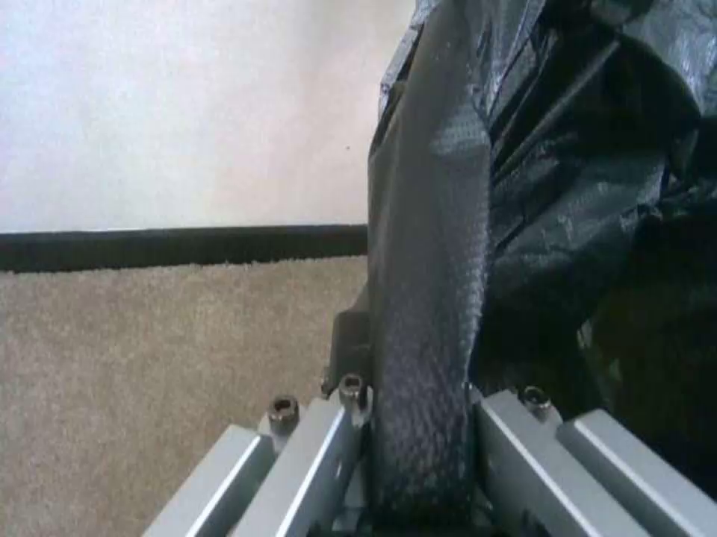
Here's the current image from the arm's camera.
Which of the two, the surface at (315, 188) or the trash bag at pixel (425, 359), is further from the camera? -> the surface at (315, 188)
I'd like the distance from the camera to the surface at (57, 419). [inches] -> 16 in
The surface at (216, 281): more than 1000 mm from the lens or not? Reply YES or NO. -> NO
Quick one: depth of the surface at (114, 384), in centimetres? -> 45 cm
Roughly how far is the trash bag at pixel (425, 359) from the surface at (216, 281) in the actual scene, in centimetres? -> 51 cm
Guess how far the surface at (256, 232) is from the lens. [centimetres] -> 55 cm
